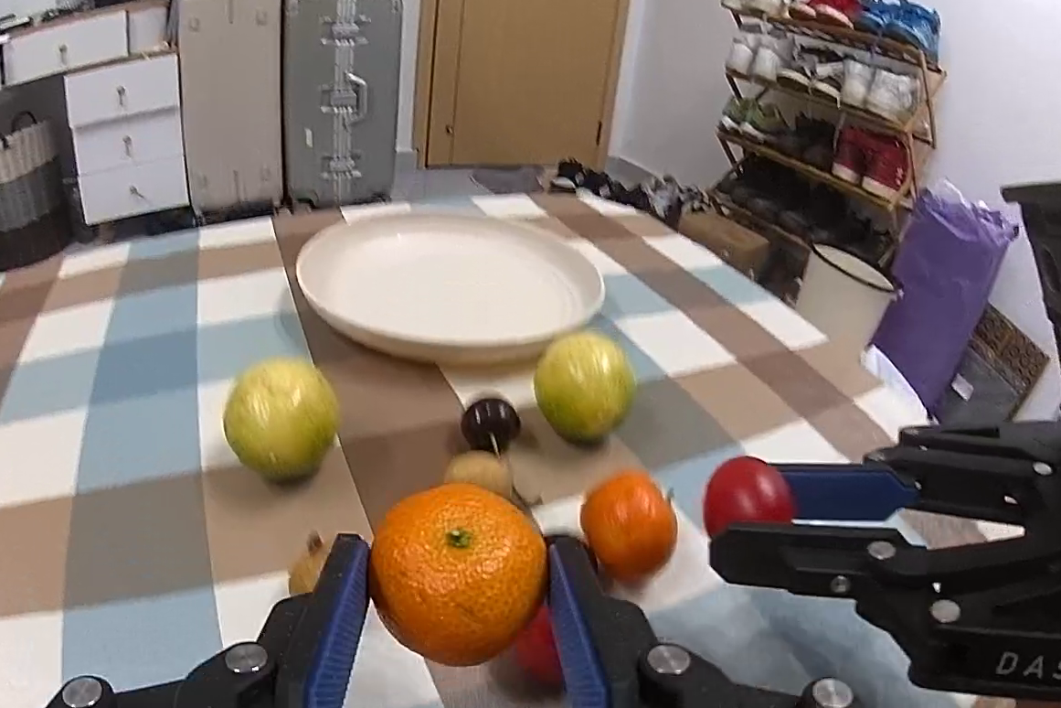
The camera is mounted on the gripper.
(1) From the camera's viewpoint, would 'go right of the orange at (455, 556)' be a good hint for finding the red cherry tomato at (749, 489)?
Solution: yes
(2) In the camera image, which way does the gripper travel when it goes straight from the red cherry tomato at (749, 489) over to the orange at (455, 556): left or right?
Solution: left
